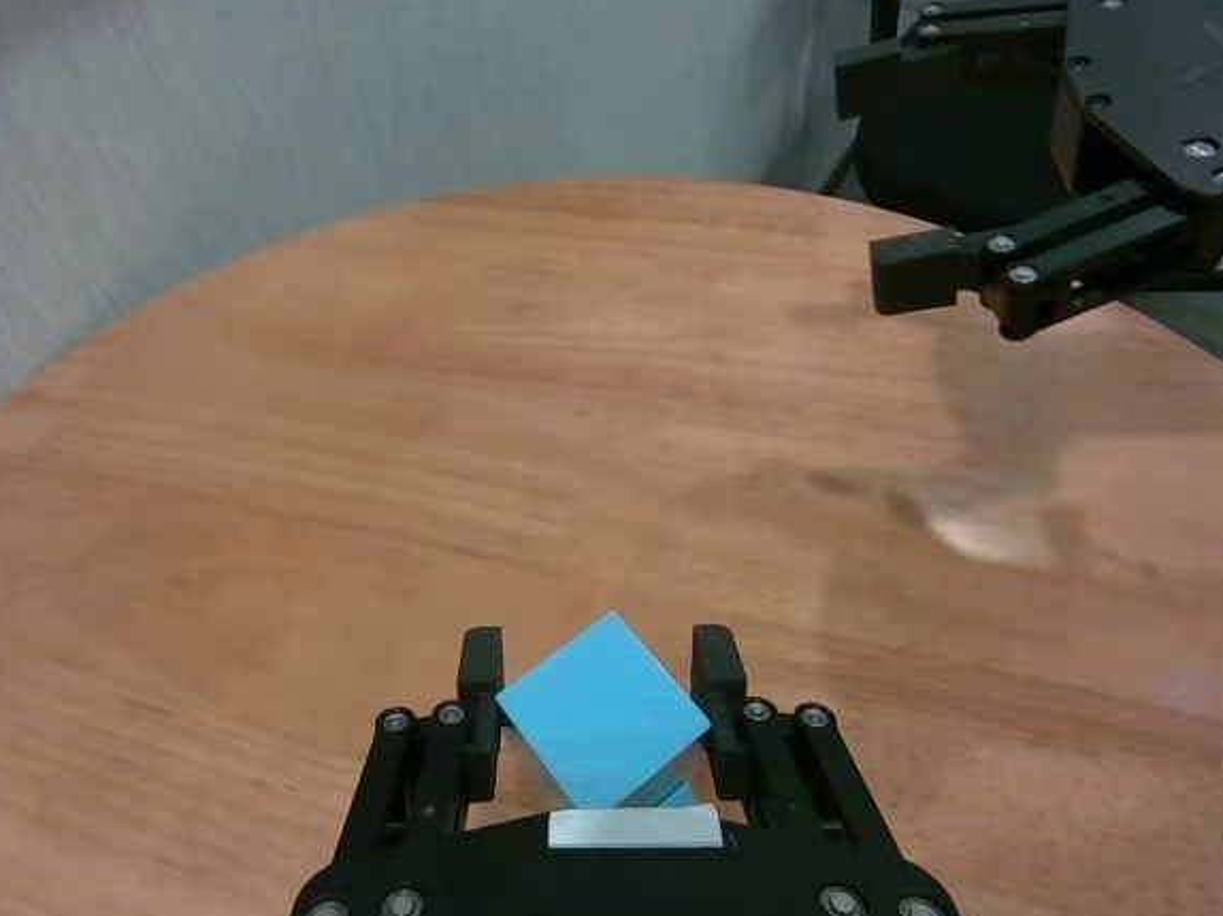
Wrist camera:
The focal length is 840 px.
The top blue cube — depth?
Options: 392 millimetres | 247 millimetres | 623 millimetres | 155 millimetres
155 millimetres
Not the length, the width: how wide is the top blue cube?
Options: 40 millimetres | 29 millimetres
29 millimetres
